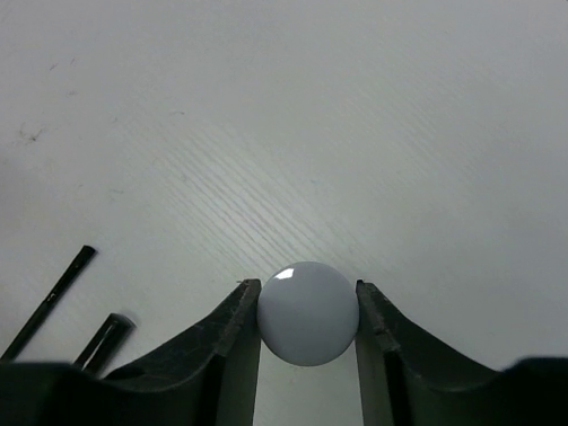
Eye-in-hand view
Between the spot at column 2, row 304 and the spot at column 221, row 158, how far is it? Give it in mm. 145
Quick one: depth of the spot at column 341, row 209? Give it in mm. 247
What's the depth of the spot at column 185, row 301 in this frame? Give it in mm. 244
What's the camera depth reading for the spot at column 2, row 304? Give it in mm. 249
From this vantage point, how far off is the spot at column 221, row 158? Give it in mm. 256
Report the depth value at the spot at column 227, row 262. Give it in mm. 246
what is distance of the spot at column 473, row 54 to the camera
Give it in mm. 258
